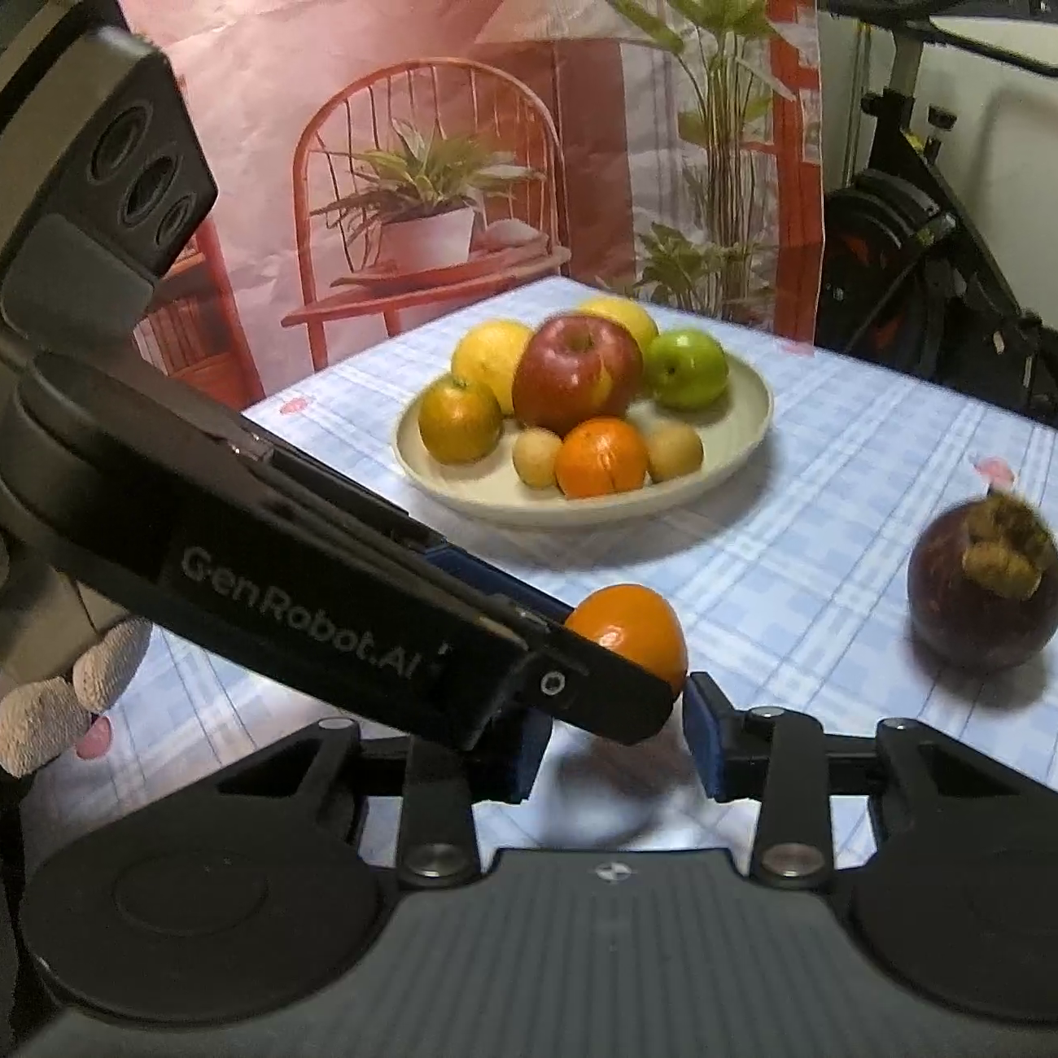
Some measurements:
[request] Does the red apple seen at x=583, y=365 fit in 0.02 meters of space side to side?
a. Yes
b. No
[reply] b.
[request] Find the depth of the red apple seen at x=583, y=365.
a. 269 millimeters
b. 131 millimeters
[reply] a.
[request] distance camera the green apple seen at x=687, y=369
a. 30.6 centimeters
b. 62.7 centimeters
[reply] a.
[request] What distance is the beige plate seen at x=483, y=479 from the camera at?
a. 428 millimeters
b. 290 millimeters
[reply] b.
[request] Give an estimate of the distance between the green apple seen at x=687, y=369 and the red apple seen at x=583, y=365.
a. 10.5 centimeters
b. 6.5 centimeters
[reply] b.
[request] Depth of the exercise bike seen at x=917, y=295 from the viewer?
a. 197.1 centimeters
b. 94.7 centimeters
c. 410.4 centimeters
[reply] b.
